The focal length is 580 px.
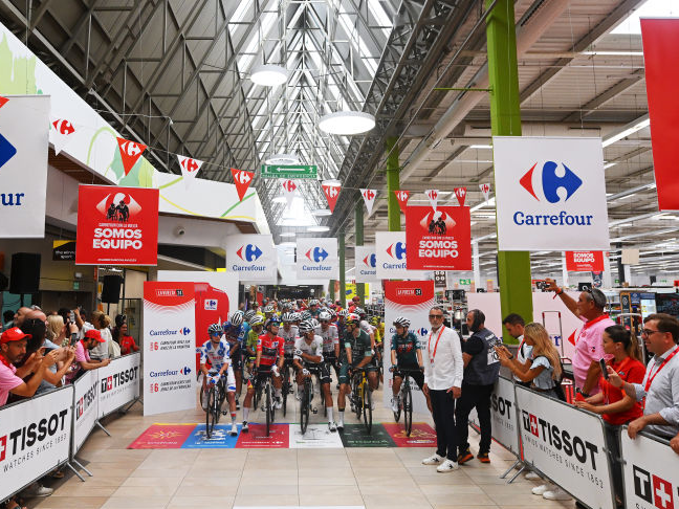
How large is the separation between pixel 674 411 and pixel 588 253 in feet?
51.2

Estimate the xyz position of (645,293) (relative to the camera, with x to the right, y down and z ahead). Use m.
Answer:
(7.07, 0.87, 14.14)

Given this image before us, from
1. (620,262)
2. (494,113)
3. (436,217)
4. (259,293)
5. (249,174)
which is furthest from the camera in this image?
(259,293)

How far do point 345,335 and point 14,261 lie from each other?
19.9ft

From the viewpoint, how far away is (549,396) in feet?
18.7

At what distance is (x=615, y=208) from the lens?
26976 millimetres

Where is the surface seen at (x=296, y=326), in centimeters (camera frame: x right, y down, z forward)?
(-69, 110, 906)

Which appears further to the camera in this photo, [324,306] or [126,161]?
[324,306]

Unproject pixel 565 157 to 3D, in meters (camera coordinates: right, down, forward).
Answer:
(2.40, -1.05, 6.35)

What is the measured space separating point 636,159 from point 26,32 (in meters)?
18.8

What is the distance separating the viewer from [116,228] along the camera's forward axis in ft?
28.1

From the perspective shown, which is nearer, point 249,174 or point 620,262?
point 249,174

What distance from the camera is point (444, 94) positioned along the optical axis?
15.1m

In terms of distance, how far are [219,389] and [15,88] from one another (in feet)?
16.3

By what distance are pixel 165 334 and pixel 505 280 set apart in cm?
547

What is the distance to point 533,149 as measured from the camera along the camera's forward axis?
635 cm

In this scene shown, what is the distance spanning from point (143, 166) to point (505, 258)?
8.34 meters

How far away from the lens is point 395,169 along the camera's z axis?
19.3 metres

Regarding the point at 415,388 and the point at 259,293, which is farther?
the point at 259,293

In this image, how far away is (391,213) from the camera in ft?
61.4

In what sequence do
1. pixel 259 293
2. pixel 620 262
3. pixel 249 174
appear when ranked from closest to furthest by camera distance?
pixel 249 174, pixel 620 262, pixel 259 293

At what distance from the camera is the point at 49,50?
967 cm

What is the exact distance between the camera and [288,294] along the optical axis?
43388mm
